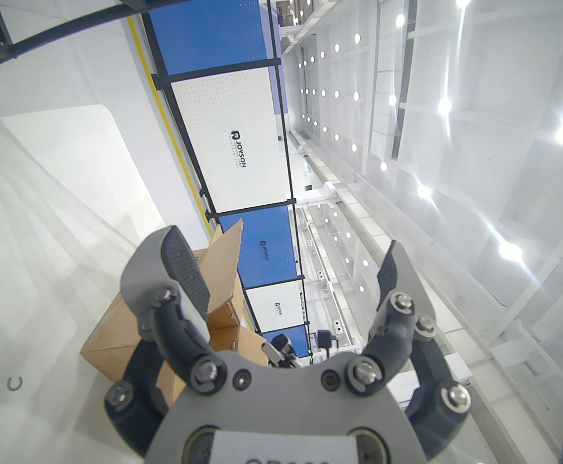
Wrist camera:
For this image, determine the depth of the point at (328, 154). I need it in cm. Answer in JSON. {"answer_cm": 899.8}
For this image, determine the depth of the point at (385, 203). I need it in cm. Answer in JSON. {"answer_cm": 657.0}
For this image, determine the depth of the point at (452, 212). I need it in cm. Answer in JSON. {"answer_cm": 461.0}
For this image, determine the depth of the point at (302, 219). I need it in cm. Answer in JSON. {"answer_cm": 874.2}
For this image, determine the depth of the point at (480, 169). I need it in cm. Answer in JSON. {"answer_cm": 379.7}
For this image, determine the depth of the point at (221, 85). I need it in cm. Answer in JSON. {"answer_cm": 201.0}
